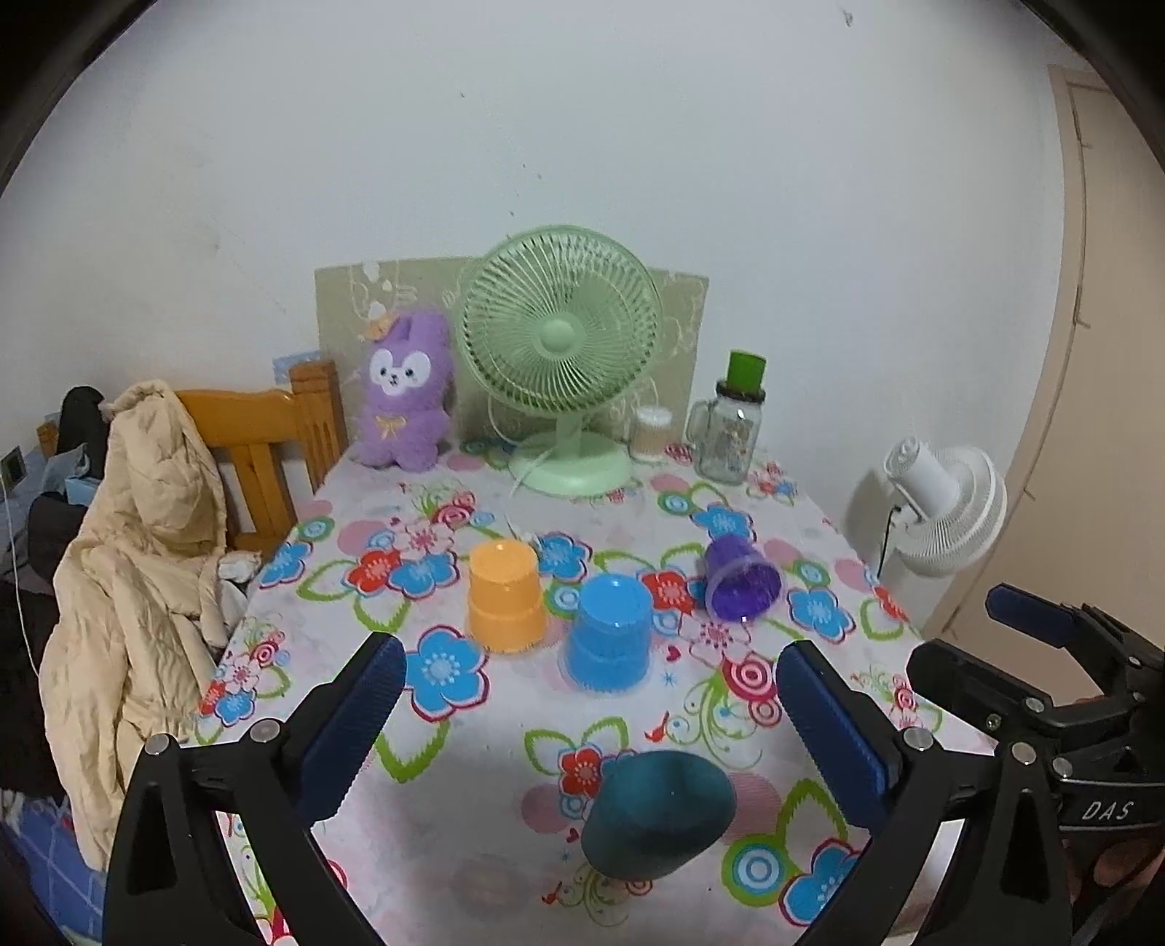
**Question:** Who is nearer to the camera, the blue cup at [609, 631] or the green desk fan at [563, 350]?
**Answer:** blue cup

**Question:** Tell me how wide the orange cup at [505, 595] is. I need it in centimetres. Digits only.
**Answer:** 5.8

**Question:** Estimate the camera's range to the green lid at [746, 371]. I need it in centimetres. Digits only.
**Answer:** 55.7

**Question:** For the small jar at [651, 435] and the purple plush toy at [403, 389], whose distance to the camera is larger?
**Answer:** small jar

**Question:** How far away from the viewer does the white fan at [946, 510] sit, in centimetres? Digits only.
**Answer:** 65.0

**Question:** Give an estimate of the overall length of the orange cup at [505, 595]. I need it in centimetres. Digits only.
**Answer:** 9.3

